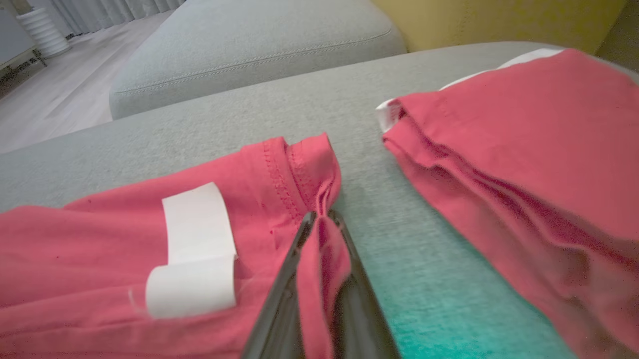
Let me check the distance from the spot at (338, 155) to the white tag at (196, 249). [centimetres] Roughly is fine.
9 centimetres

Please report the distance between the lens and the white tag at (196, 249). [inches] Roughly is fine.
4 inches

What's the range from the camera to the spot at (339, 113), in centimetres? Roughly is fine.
18 centimetres

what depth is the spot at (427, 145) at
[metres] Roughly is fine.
0.11 metres

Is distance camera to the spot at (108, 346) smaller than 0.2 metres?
yes

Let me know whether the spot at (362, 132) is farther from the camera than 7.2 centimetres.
yes

